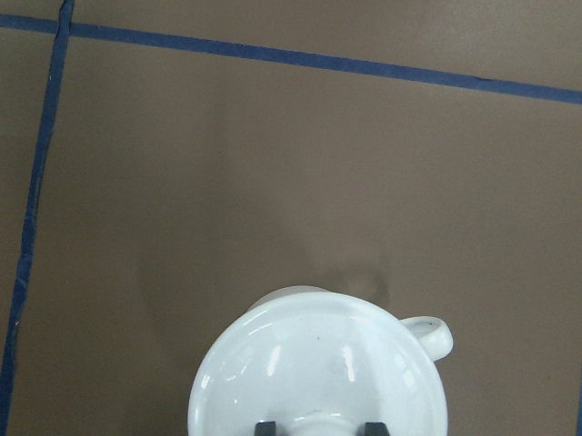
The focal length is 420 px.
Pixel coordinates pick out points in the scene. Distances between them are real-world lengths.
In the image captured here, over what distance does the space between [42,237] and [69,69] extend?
0.120 m

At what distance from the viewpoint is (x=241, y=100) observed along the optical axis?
29.9 centimetres

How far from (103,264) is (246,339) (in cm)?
16.1

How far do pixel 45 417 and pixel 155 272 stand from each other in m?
0.122

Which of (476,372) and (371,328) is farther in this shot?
(476,372)

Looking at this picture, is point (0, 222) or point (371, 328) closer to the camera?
point (371, 328)

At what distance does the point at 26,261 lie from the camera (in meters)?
0.290

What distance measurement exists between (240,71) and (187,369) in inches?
8.32

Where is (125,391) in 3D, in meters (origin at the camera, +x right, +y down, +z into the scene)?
(-0.113, 0.118, 0.288)

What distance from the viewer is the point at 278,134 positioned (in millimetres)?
298

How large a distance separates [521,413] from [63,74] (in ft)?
1.316

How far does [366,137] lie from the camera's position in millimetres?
300

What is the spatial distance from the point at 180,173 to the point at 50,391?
0.173 metres

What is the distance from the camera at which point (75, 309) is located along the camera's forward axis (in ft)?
0.949

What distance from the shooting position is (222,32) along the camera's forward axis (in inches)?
11.85

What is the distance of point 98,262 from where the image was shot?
0.955 feet

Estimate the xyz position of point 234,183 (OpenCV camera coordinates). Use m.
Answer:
(-0.040, -0.025, 0.296)

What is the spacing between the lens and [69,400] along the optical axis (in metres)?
0.286

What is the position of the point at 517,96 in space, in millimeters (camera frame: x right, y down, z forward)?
(164, -89, 304)

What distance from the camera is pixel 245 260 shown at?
29.4 cm

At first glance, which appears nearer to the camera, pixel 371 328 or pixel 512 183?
pixel 371 328
